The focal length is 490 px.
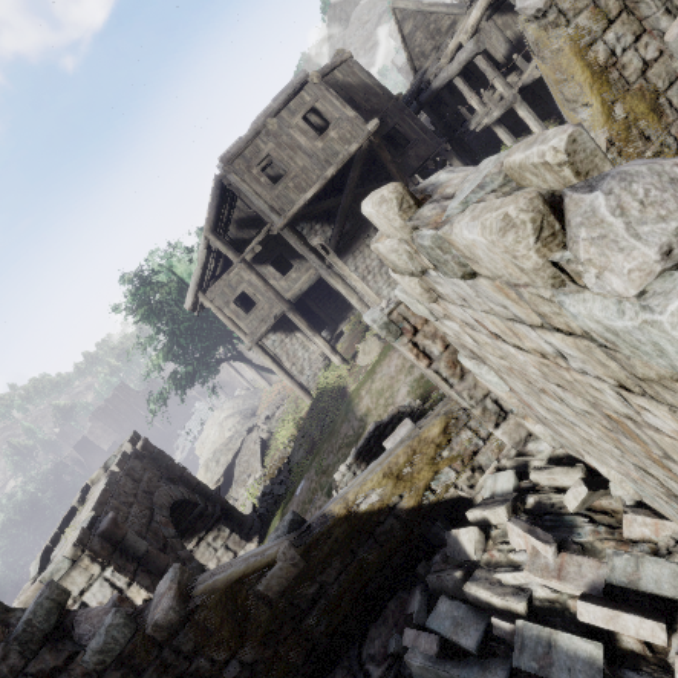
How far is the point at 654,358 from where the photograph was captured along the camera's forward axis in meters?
1.85

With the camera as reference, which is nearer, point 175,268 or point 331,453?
point 331,453

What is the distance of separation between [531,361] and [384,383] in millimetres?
12530

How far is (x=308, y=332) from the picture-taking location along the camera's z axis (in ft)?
67.4

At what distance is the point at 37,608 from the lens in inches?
260

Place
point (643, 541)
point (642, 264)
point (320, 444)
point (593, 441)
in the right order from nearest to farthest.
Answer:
point (642, 264) → point (593, 441) → point (643, 541) → point (320, 444)

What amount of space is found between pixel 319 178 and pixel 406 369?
7.44 m

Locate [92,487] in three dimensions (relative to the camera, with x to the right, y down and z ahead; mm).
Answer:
(-8450, 4965, 17741)

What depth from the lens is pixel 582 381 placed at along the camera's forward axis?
3.03 m

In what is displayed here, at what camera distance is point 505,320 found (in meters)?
3.16

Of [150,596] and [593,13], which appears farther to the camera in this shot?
[150,596]

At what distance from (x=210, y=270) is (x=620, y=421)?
73.2 feet

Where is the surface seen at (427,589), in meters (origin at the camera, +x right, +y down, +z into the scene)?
(1.11, 3.06, 6.48)

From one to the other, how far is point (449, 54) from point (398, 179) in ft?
17.8

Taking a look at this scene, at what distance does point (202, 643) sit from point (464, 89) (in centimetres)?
1953

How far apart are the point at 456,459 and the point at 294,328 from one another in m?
18.7

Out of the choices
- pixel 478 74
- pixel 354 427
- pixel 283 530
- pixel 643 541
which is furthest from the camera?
pixel 478 74

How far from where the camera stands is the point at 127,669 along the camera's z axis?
6.72 meters

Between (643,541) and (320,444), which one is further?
(320,444)

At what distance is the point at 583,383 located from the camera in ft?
9.95

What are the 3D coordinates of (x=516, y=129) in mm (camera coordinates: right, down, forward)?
(8573, -10166, 22415)

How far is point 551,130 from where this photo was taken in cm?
221

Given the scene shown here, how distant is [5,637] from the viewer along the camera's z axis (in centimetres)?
649
